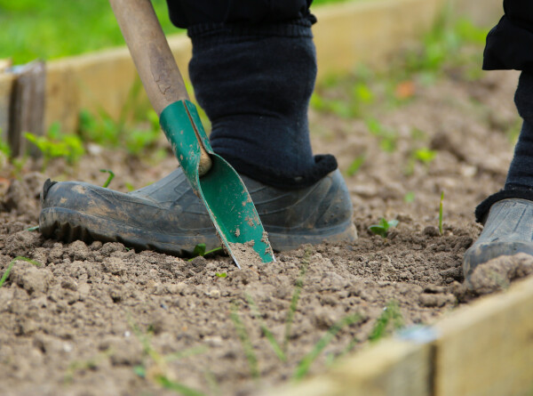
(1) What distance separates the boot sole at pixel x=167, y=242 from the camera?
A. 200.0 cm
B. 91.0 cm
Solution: B
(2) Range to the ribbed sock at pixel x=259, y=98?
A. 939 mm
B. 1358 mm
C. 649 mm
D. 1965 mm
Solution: A
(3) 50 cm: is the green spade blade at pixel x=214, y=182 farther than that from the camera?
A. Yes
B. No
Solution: A
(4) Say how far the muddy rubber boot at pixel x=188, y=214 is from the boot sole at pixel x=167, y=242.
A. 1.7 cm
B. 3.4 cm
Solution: B
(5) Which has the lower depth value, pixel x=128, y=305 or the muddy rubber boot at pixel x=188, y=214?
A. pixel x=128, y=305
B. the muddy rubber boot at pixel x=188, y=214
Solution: A
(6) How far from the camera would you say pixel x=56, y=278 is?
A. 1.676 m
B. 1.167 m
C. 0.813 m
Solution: C
